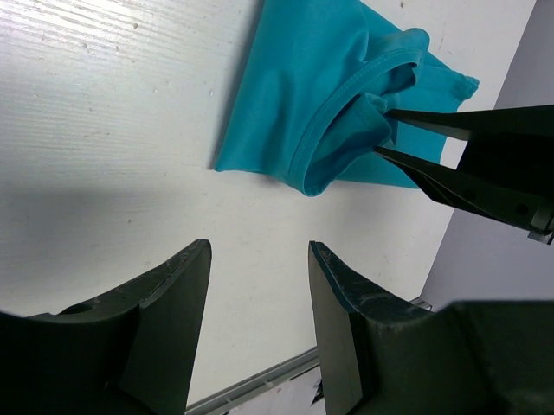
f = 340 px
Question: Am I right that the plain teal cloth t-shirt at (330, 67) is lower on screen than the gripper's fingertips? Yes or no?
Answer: No.

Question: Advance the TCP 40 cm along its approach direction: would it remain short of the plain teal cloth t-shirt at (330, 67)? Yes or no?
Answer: no

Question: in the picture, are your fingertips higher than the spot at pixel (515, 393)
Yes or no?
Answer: Yes.

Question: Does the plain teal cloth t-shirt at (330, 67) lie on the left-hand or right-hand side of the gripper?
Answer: Easy: right.

